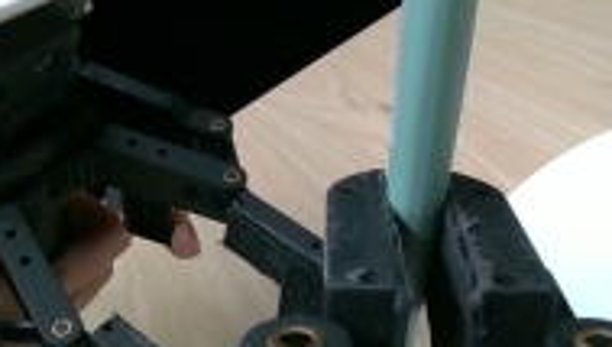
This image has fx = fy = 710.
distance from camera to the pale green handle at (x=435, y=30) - 7.9 cm
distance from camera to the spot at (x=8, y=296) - 21.5 cm
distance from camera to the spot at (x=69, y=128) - 22.7 cm
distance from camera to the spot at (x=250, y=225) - 21.8 cm
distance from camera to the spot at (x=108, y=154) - 22.8 cm
